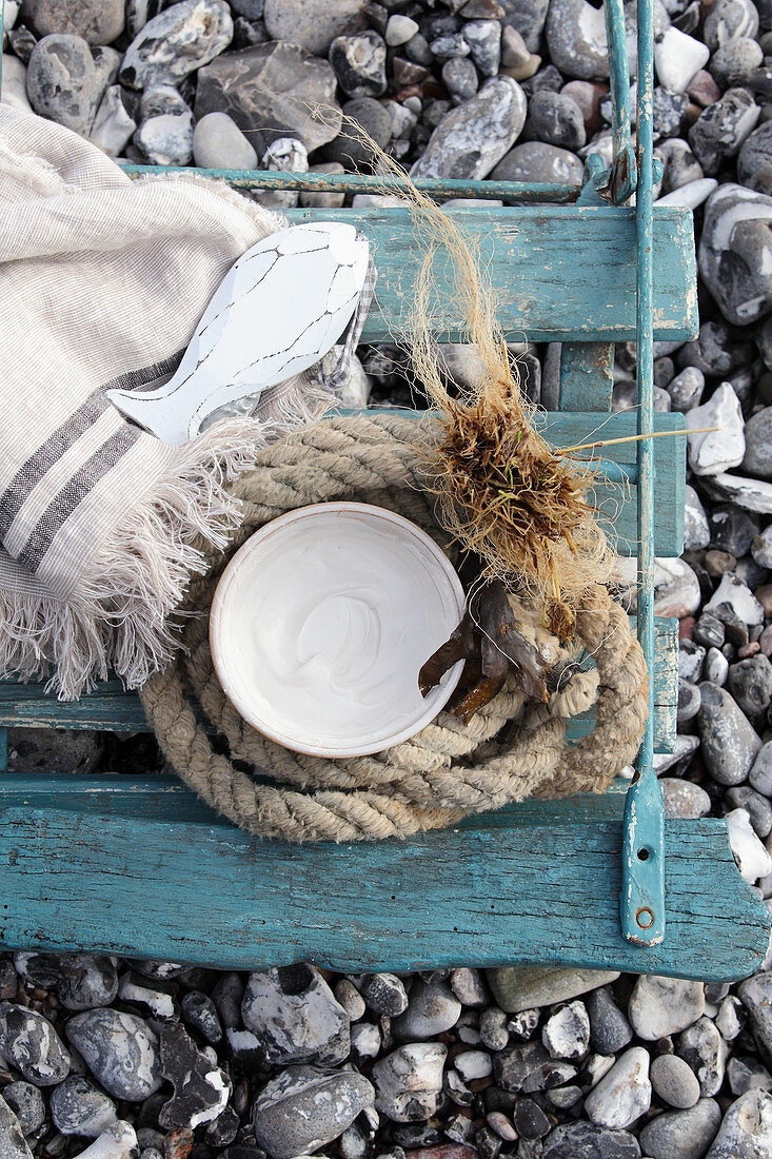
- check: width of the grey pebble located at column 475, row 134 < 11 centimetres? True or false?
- True.
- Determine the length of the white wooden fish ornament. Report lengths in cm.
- 15.2 centimetres.
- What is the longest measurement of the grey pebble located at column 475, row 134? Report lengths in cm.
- 9.6 centimetres.
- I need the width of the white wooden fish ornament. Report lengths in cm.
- 6.2 centimetres.
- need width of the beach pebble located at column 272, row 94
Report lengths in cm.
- 7.9 centimetres.
